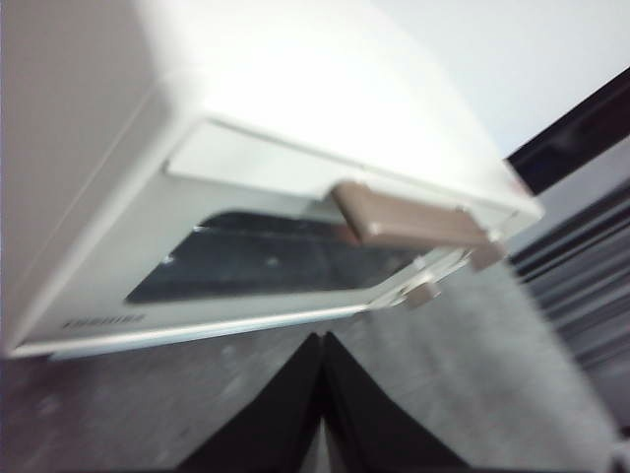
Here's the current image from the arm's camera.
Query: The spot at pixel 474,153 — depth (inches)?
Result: 13.0 inches
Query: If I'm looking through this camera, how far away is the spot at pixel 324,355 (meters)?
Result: 0.104 meters
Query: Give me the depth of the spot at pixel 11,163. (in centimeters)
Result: 19.9 centimeters
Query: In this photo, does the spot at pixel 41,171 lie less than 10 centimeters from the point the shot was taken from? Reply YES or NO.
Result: NO
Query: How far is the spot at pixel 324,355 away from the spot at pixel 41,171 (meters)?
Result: 0.140 meters
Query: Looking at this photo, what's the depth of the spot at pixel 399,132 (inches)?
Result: 9.1 inches
